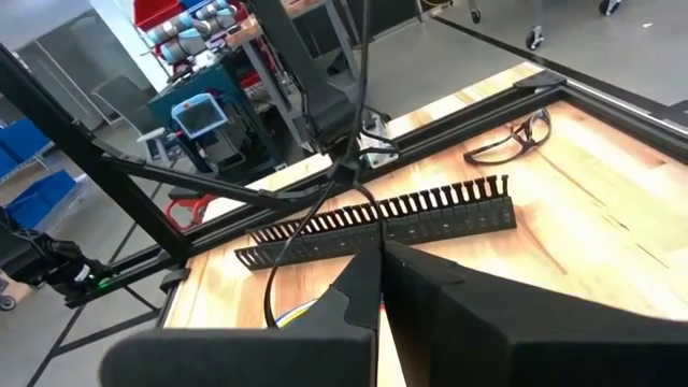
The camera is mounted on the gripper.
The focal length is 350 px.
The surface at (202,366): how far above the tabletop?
It's 31.2 cm up.

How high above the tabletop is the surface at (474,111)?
It's 1.6 cm up.

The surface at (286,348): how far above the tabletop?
It's 31.0 cm up.

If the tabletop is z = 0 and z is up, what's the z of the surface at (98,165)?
Its height is 22.6 cm.

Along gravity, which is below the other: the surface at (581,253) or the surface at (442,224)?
The surface at (581,253) is lower.

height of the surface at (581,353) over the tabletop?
It's 29.6 cm up.

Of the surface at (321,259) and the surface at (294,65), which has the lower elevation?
It's the surface at (321,259).

